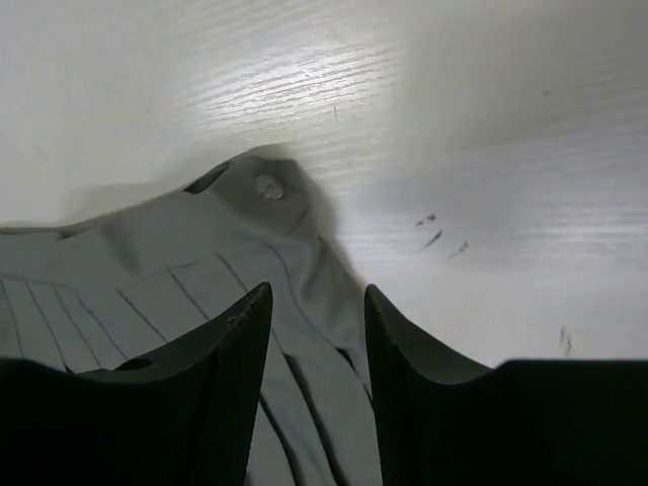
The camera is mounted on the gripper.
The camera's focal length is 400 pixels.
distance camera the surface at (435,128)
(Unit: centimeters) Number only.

17.7

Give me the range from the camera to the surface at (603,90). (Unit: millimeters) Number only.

152

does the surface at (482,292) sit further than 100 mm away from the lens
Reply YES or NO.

YES

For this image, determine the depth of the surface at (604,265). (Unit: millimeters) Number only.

186

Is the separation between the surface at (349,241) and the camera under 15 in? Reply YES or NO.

YES

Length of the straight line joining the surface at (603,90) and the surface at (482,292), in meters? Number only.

0.107

